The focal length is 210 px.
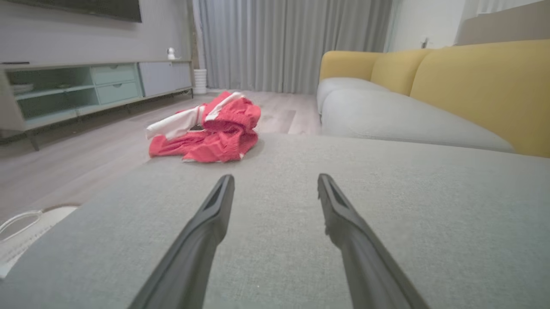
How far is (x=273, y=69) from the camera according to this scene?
371.3cm

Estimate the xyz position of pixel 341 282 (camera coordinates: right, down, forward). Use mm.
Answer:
(59, 106, 186)

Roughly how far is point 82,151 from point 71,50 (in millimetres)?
1094

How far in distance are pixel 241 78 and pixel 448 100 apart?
3424 mm

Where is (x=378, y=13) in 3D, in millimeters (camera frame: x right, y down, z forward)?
(1571, -2301, 3106)

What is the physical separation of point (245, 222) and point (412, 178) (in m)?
0.259

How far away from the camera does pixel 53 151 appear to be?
4.174 feet

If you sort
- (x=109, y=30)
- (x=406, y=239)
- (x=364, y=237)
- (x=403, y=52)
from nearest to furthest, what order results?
(x=364, y=237) < (x=406, y=239) < (x=403, y=52) < (x=109, y=30)

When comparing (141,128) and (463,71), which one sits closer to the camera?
(463,71)

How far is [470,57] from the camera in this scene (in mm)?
955

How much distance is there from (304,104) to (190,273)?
9.609ft

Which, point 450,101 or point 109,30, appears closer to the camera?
point 450,101

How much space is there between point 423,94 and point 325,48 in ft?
8.386

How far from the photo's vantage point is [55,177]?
100.3cm

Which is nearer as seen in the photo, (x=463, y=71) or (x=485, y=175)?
(x=485, y=175)

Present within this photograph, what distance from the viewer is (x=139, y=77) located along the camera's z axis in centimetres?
199.4

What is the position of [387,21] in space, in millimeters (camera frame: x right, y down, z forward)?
(1727, -2193, 3143)

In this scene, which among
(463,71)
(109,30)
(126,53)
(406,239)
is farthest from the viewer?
(126,53)

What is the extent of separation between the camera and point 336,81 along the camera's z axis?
7.098 ft

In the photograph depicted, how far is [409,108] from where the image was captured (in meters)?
0.912

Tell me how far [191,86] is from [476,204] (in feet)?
10.498

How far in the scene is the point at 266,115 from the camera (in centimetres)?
221.3

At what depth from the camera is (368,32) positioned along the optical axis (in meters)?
3.254
